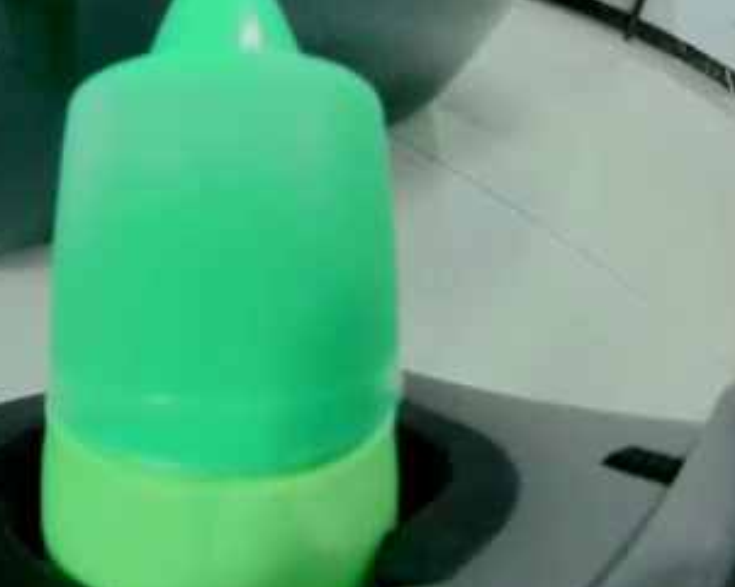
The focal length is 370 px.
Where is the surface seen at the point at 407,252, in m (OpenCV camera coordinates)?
(0.033, -0.033, 0.317)

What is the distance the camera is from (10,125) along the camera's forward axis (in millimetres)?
120

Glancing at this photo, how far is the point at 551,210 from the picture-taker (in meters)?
0.414

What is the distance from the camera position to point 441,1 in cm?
28.2

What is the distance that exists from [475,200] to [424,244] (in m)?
0.100

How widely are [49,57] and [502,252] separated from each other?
372mm

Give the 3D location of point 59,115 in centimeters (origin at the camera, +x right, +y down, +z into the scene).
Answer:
(-16.5, -9.3, 13.6)

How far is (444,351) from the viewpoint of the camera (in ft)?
0.893

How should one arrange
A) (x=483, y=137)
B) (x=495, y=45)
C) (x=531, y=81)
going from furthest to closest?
(x=495, y=45), (x=531, y=81), (x=483, y=137)

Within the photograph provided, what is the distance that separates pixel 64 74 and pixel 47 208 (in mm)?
111

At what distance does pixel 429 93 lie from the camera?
1.343ft

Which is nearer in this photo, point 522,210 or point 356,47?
point 356,47

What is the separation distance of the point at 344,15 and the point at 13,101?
0.754ft

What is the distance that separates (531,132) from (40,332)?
63.1cm

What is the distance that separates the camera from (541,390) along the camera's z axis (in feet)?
0.906

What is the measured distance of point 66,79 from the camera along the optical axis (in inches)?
4.81

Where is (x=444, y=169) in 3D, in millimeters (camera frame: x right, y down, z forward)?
(89, -131, 406)

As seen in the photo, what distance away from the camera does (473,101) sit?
0.549m

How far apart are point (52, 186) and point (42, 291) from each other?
7.8 centimetres

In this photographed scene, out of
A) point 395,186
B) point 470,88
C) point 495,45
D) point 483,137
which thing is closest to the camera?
point 395,186

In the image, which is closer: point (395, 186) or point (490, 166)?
point (395, 186)

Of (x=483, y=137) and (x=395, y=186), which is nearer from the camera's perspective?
(x=395, y=186)

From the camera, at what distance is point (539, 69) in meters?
0.769
